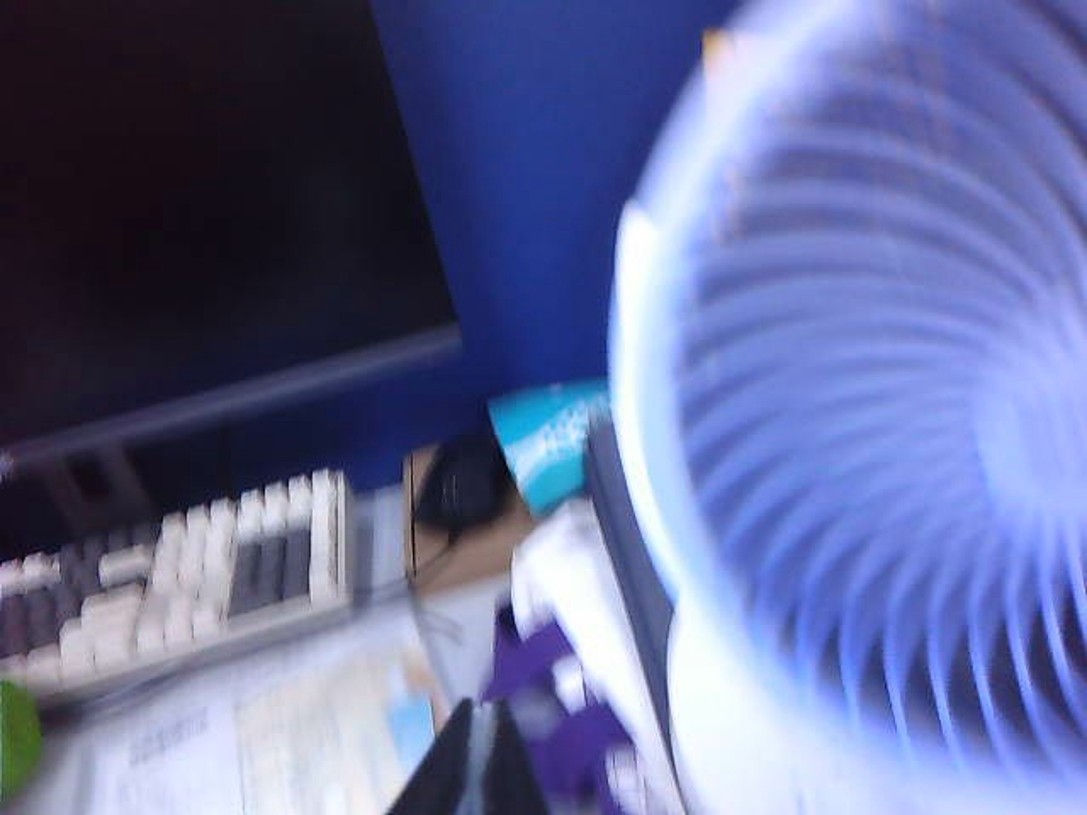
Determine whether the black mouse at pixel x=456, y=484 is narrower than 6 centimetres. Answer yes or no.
No
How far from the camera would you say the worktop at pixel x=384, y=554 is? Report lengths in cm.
Around 60.1 centimetres.
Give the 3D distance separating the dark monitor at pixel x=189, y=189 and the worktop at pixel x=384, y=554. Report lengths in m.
Somewhere around 0.301 metres.
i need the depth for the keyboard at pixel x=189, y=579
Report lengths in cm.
Its depth is about 58.5 centimetres.
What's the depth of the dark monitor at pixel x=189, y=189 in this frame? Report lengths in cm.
42.7 centimetres from the camera.
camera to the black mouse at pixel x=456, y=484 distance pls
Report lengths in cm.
Maybe 60.1 centimetres.
